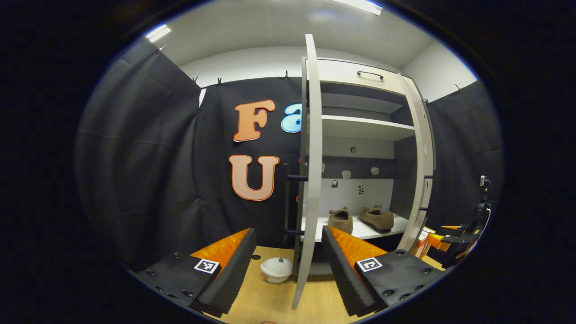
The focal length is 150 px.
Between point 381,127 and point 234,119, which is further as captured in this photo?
point 234,119

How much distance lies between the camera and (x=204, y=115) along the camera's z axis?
0.877 metres

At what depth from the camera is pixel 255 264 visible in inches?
25.55

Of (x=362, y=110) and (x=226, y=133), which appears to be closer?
(x=362, y=110)

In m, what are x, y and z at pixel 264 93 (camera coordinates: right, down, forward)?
(-0.163, -0.589, 0.931)

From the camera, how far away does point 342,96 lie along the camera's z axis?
0.551m

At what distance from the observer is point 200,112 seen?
878 mm

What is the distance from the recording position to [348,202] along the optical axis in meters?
0.672

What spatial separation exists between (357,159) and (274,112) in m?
0.623

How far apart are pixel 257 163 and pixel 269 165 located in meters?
0.080

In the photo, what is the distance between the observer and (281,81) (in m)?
0.946

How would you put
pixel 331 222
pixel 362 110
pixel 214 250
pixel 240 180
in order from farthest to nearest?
pixel 240 180, pixel 362 110, pixel 331 222, pixel 214 250

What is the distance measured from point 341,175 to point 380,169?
0.236m

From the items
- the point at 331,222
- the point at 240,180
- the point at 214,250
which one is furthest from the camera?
the point at 240,180

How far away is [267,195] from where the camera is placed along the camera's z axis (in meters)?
0.875

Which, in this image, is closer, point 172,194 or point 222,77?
point 172,194

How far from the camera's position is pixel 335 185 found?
2.253ft

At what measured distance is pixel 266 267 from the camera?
1.434 feet

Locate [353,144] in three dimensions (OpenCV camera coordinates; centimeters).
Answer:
(35.0, -12.1, 68.5)

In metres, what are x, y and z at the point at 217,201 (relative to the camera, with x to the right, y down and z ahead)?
(-0.468, 0.281, 0.863)

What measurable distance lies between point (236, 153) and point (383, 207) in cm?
97.9

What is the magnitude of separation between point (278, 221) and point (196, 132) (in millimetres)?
889

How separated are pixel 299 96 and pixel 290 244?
1.164m
